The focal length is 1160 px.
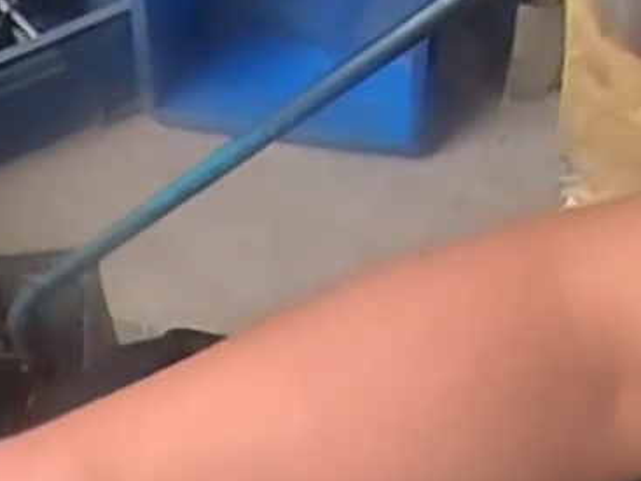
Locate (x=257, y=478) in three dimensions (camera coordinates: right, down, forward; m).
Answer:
(-0.021, 0.081, 0.397)

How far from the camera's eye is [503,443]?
15.56 inches

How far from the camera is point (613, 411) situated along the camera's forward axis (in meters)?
0.397

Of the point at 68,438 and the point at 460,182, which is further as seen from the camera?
the point at 460,182

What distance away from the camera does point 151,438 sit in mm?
402

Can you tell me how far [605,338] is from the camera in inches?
15.42

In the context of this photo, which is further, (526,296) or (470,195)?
(470,195)

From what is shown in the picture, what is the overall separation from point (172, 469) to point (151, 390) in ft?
0.114

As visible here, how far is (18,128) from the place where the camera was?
1145 millimetres

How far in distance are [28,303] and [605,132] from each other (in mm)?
525

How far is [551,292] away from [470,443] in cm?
5.7

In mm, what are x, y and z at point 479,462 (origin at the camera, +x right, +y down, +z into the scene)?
(53, 74, 397)

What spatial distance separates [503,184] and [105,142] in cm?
41.8

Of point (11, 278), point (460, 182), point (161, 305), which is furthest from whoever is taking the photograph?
point (460, 182)

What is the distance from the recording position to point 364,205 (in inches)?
46.28

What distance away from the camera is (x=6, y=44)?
115.1 cm

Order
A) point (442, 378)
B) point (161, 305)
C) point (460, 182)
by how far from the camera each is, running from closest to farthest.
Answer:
point (442, 378) → point (161, 305) → point (460, 182)

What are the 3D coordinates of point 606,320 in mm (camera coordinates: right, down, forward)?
(94, 26, 391)

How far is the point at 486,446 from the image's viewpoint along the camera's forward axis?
1.296 ft

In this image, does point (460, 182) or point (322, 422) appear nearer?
point (322, 422)

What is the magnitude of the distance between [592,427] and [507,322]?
1.81 inches

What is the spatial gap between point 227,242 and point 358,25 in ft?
1.313

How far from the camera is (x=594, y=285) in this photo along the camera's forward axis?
1.292 ft
